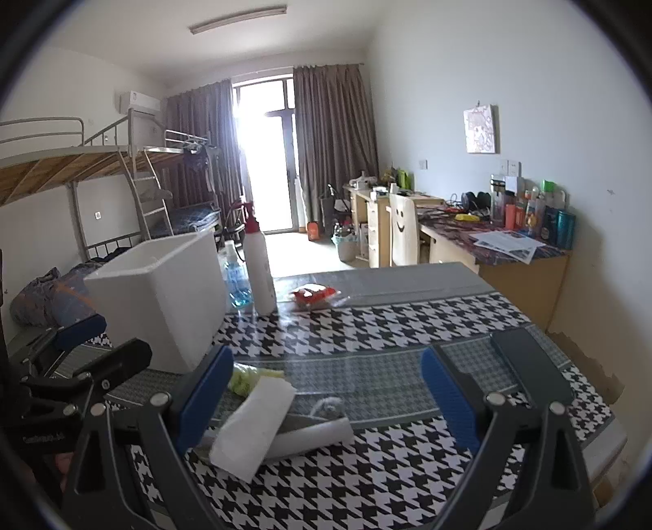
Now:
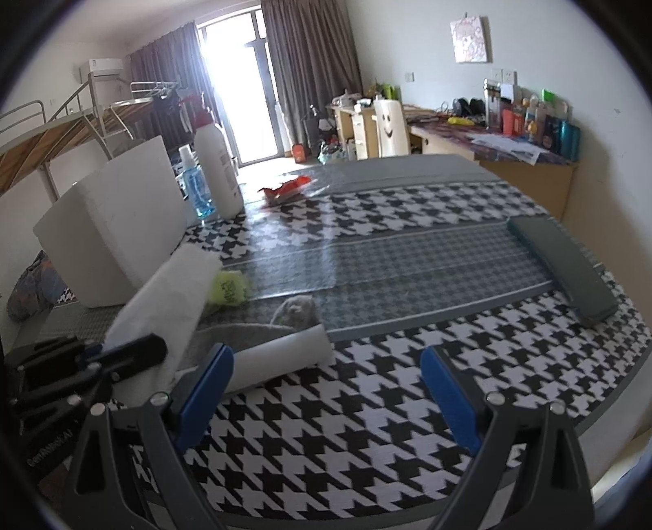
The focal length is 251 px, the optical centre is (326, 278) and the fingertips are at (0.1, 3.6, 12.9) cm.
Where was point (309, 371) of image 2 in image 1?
[336, 447]
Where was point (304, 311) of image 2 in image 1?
[336, 410]
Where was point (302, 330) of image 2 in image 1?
[333, 420]
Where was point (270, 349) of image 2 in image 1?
[310, 431]
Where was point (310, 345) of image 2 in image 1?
[338, 430]
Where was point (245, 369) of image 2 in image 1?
[294, 443]
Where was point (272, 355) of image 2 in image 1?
[311, 435]
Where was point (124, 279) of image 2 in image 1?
[179, 357]
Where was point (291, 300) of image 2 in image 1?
[327, 401]
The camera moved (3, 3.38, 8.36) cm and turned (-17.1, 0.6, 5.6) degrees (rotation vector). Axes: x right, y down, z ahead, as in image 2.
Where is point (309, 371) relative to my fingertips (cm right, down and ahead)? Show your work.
Match in image 1: (336, 447)
Lens distortion: too large to triangulate
Depth ≈ 14.7 cm
Right of the camera ≈ -1.0 cm
Down from the camera ≈ 5.8 cm
From the fingertips = (right, down, depth) - fingertips = (-1.0, 5.8, 14.7) - (0.1, 3.6, 12.9) = (-1.1, 2.2, 1.8) cm
If I closed now, would that point be between the fingertips? no
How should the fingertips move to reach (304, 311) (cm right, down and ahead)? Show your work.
Match in image 1: (336, 410)
Lens distortion: too large to triangulate
Depth ≈ 15.7 cm
Right of the camera = (x - centre x) × depth / focal length = (304 - 326) × 15.7 / 251 = -1.4 cm
Down from the camera = (y - centre y) × depth / focal length = (311 - 278) × 15.7 / 251 = 2.1 cm
From the fingertips = (right, down, depth) - fingertips = (-1.4, 2.1, 15.7) - (0.1, 3.6, 12.9) = (-1.5, -1.5, 2.8) cm
If I closed now, would that point be between the fingertips? no
